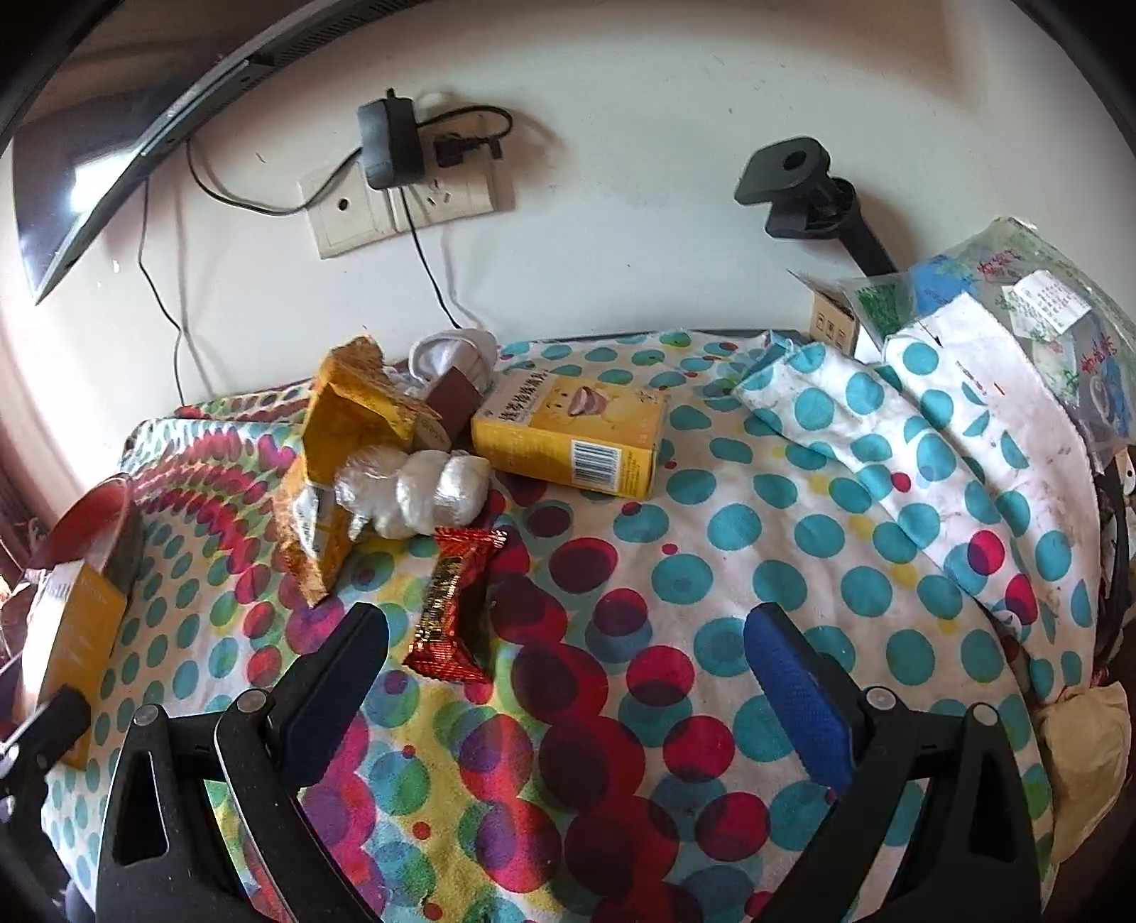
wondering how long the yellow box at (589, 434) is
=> 8.6 centimeters
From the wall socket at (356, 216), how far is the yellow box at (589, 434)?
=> 29.3 centimeters
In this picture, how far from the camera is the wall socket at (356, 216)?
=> 28.9 centimeters
